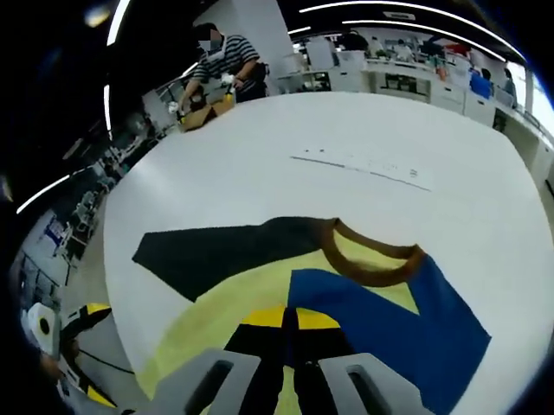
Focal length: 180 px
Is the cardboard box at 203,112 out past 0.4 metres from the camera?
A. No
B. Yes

B

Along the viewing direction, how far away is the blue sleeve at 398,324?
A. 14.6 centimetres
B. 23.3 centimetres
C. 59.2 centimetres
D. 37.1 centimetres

A

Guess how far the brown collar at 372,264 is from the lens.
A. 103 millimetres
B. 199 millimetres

B

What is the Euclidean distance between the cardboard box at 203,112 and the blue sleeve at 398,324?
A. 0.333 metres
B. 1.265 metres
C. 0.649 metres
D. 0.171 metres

B

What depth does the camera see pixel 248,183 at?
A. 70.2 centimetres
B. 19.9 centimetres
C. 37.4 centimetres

C

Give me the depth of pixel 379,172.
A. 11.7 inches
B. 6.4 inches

A

